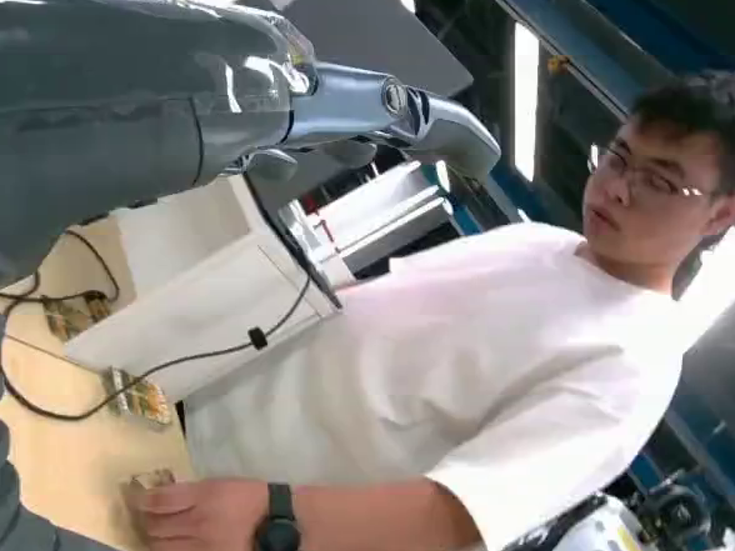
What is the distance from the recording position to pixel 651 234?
2.123 ft

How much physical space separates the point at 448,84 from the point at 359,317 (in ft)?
1.094

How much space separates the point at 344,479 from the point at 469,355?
221mm

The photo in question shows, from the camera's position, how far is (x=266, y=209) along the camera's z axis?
569 millimetres

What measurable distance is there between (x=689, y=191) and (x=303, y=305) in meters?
0.471

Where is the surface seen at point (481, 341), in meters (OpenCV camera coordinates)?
(0.141, 0.082, 0.676)

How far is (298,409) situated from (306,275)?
0.191 meters

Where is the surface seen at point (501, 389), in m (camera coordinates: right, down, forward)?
(0.159, 0.135, 0.647)

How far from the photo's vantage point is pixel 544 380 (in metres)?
0.637

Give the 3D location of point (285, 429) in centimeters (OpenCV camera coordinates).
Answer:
(-10.8, 20.3, 71.3)

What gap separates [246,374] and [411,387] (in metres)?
0.239

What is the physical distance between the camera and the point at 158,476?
57.8 cm

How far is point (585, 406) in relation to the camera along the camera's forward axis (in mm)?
591

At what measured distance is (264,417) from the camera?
2.379 ft

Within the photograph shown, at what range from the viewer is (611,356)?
62.9 cm

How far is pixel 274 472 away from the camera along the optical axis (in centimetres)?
70.2

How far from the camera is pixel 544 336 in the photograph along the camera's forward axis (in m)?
0.658
